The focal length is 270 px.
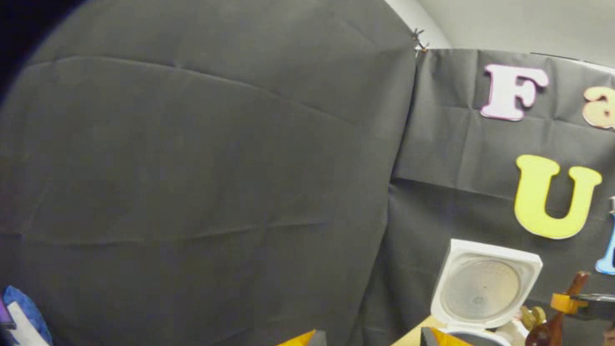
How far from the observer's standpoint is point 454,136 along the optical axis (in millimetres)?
1123

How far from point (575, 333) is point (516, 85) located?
1.358 metres

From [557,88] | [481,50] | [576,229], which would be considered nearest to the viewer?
[576,229]

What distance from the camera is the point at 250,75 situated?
2.314ft

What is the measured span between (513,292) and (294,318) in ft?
2.453

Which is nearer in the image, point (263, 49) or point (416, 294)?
point (263, 49)

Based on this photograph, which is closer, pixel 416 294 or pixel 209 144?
pixel 209 144

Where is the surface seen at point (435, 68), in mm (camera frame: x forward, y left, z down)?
(1316, -672, -723)

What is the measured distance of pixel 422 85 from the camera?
1.330 meters

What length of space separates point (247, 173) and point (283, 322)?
23.27 inches

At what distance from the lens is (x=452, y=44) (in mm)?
2820

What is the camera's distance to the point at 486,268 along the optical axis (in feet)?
1.686

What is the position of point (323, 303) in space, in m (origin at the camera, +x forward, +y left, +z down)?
(0.938, -0.038, 0.577)

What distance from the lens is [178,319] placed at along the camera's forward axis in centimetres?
55.8

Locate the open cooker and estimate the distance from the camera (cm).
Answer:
(479,306), 52.1 cm

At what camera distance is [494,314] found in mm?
496

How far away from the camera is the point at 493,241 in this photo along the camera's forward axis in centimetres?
86.1

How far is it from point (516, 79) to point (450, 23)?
7.219ft
